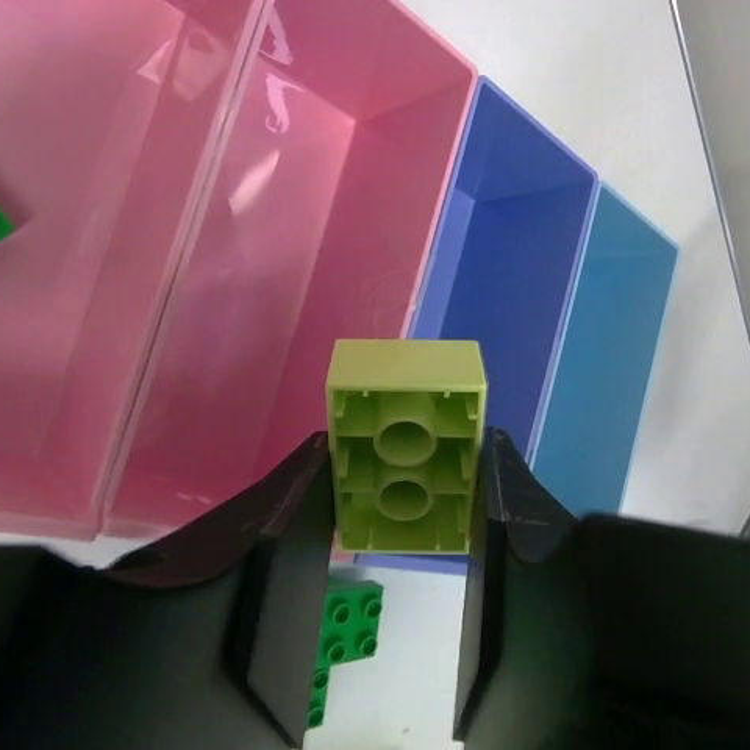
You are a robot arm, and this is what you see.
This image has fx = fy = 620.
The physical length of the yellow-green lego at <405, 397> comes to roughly 4.8 centimeters.
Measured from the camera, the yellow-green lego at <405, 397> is 12.9 centimeters away.
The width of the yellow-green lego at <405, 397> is 3.2 centimeters.
